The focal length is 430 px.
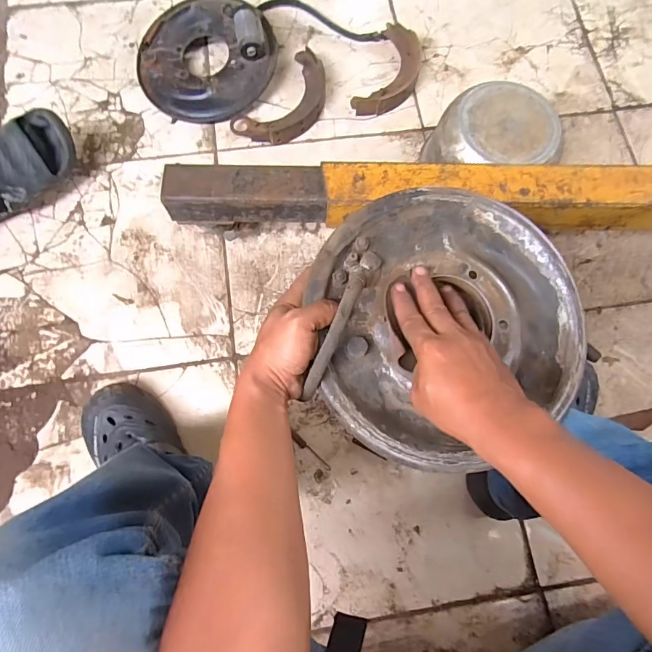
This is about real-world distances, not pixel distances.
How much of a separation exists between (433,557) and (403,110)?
79.1cm

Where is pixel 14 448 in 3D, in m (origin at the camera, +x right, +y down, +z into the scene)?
(-0.483, 0.190, 0.672)

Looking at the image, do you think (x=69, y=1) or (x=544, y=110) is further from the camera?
(x=69, y=1)

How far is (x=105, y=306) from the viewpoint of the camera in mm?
725

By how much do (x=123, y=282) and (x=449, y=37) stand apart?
2.669 ft

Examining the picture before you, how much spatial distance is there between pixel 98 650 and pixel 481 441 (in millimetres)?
259

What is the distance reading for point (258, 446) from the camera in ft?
1.08

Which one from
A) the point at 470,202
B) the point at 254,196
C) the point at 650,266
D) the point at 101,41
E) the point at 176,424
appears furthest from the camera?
the point at 101,41

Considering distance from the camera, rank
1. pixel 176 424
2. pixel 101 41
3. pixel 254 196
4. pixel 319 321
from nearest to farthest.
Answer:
1. pixel 319 321
2. pixel 254 196
3. pixel 176 424
4. pixel 101 41

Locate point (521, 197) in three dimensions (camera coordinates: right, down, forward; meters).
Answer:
(0.278, -0.183, 0.616)

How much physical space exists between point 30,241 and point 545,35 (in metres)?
1.08

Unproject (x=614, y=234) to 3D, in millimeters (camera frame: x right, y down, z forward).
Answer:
(530, -167, 795)

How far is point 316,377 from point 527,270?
24.6 centimetres

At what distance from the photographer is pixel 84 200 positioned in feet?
2.56

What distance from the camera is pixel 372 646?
602mm

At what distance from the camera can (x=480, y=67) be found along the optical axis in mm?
881

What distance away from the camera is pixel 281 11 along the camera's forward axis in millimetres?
881

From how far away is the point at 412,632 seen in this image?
1.999 ft

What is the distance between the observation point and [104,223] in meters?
0.77

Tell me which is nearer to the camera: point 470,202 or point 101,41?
point 470,202

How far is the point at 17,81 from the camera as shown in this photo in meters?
0.84

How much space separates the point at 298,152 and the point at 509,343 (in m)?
0.57

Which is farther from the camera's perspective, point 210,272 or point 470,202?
point 210,272
